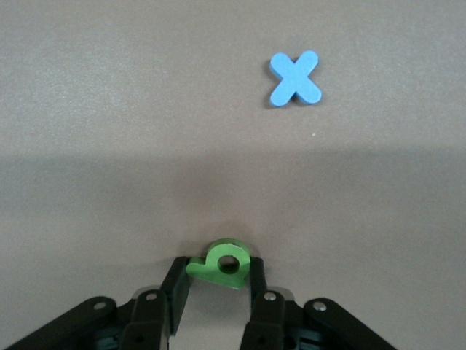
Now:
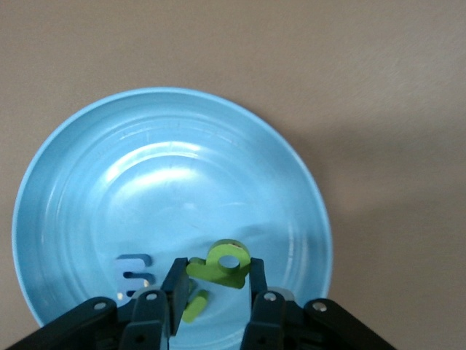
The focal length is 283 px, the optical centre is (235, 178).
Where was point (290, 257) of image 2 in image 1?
out of view
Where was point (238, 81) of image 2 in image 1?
out of view
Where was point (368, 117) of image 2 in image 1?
out of view
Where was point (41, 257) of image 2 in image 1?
out of view
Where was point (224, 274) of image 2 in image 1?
moved
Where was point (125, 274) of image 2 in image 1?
out of view
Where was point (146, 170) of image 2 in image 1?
out of view
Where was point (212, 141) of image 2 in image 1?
out of view
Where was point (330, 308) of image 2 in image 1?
on the gripper
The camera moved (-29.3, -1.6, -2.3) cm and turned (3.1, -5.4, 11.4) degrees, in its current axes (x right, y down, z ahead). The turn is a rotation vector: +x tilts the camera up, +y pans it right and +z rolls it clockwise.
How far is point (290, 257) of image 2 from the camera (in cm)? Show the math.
In image 1: out of view, so can't triangulate
Depth ≈ 18.3 cm
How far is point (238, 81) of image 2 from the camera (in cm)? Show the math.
In image 1: out of view, so can't triangulate
Depth ≈ 18.4 cm
